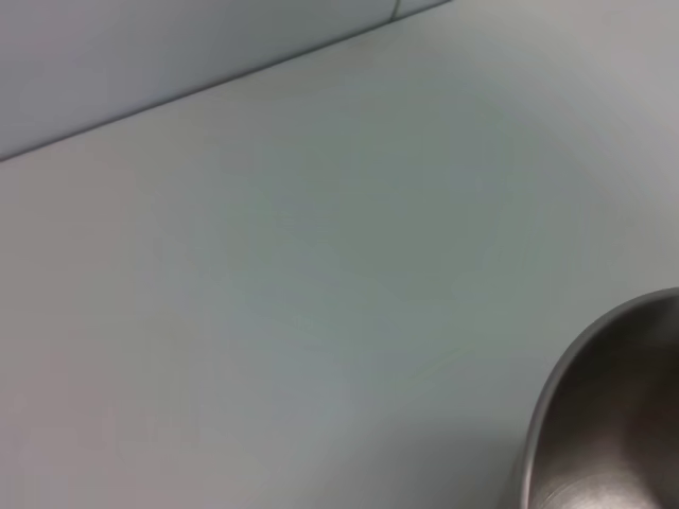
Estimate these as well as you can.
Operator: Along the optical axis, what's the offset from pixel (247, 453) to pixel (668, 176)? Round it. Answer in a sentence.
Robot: The front-to-back separation from pixel (247, 453) back to pixel (668, 176) is 16 cm.
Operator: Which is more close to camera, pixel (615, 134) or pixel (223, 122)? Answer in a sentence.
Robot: Between pixel (615, 134) and pixel (223, 122), the lens is nearest to pixel (223, 122).
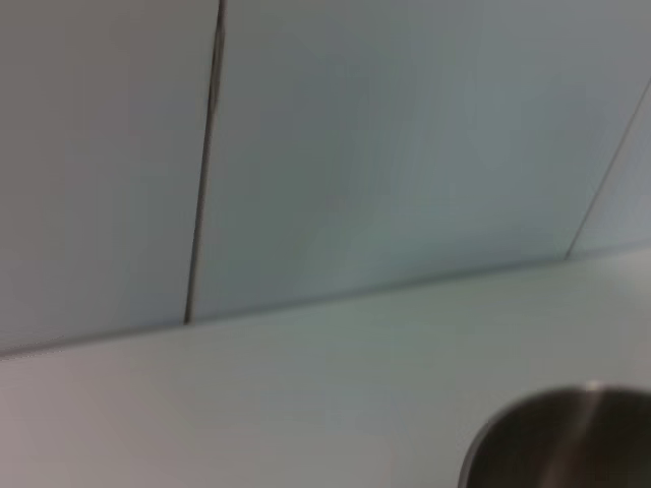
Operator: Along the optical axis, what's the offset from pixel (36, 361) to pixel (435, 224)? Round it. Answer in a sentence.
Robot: The front-to-back separation from pixel (36, 361) back to pixel (435, 224) is 13 cm.
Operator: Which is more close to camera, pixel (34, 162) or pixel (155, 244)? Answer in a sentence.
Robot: Between pixel (34, 162) and pixel (155, 244), the lens is nearest to pixel (34, 162).
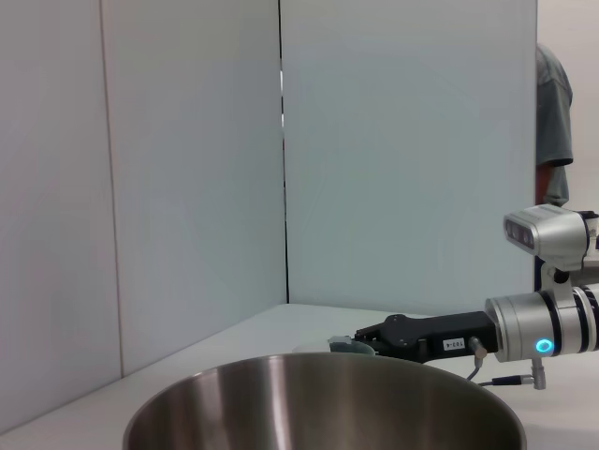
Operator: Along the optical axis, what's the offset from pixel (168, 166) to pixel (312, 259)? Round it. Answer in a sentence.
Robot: The front-to-back separation from pixel (168, 166) back to pixel (312, 259) is 28 cm.
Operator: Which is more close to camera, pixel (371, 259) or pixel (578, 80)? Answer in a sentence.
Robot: Between pixel (371, 259) and pixel (578, 80), the lens is nearest to pixel (371, 259).
